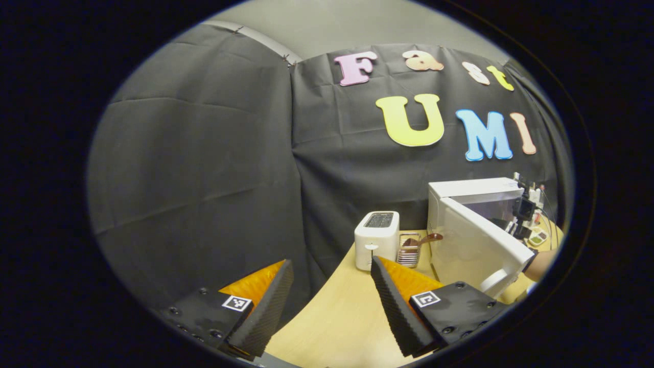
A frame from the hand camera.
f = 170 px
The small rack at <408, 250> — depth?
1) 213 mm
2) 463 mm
2
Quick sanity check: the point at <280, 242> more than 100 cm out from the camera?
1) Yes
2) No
2
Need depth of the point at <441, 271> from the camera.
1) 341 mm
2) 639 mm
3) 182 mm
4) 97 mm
1
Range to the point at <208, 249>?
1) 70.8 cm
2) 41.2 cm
2
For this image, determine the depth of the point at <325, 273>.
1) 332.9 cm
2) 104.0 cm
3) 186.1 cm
2
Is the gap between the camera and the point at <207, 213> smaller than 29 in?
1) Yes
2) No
1
